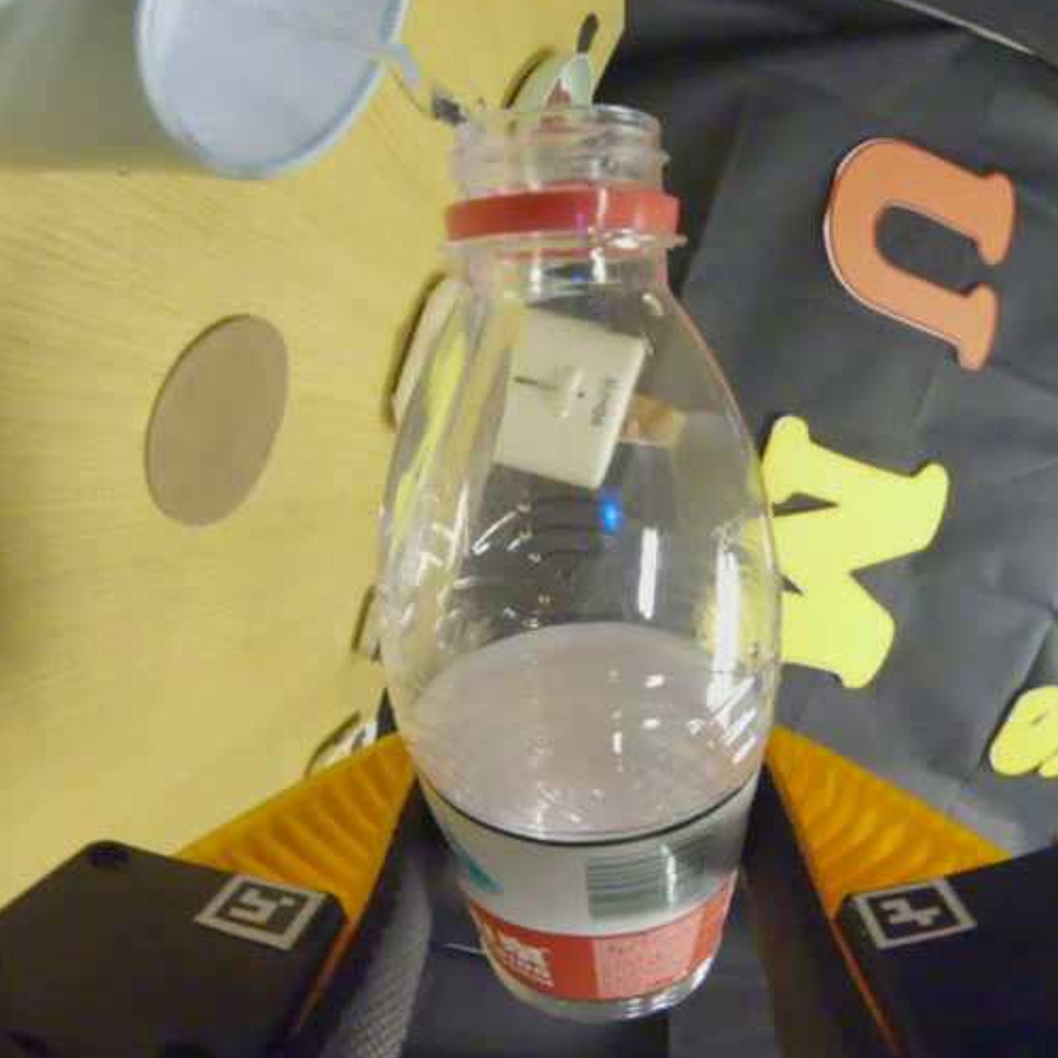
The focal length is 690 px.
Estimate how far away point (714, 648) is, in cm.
9.2
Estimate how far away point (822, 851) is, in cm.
8.6
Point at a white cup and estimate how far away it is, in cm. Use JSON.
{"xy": [142, 24], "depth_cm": 5.4}
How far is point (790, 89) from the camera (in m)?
0.786
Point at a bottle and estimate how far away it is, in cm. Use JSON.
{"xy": [576, 595], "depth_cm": 8.8}
